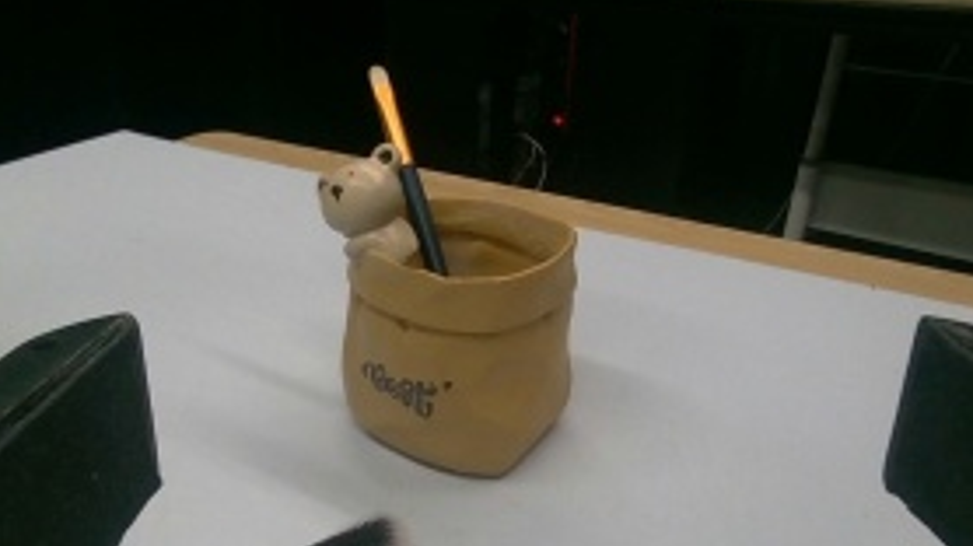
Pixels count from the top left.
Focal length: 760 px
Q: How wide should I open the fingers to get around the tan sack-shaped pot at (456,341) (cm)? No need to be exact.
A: Just about 7 cm.
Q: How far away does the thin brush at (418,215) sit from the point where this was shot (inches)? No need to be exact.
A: Somewhere near 10 in.
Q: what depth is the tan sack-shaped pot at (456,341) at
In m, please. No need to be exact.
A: Somewhere near 0.24 m.
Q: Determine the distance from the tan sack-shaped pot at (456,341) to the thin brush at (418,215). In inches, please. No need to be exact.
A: roughly 2 in
